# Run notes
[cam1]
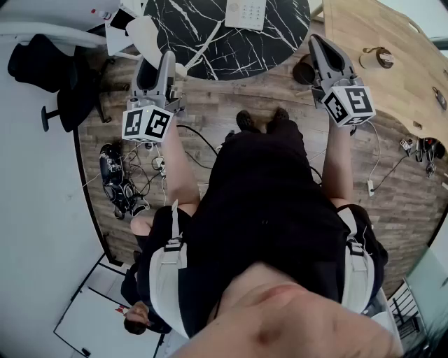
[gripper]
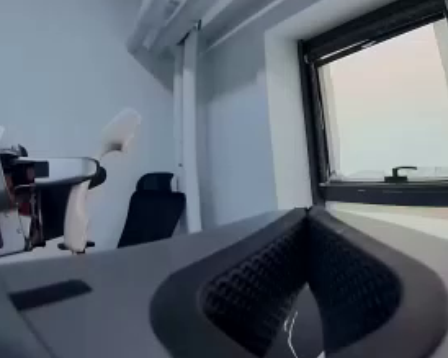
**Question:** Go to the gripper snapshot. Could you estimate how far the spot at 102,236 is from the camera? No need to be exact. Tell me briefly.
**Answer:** Approximately 190 centimeters.

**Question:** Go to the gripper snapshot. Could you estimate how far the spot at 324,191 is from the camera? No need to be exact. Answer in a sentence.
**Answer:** The depth is 133 centimeters.

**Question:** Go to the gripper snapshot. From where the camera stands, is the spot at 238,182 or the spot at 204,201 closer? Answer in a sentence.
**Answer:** That's the spot at 238,182.

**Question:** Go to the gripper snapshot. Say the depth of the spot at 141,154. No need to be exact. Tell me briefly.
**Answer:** About 198 centimeters.

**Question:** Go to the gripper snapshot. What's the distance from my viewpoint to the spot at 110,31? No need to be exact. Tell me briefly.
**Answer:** Estimated at 178 centimeters.

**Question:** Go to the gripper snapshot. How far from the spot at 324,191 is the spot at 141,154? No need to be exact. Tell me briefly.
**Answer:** Roughly 136 centimeters in a straight line.

